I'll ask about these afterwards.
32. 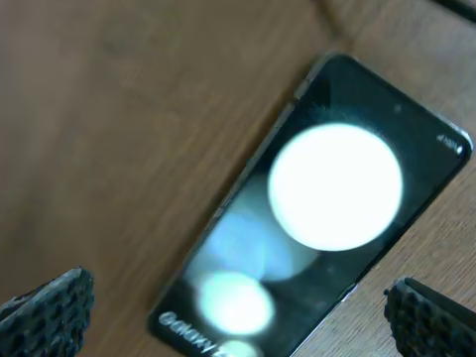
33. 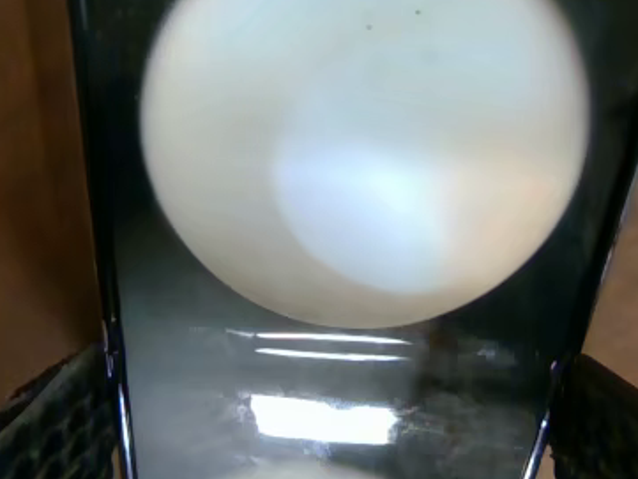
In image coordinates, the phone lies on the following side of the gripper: right.
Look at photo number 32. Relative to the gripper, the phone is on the right.
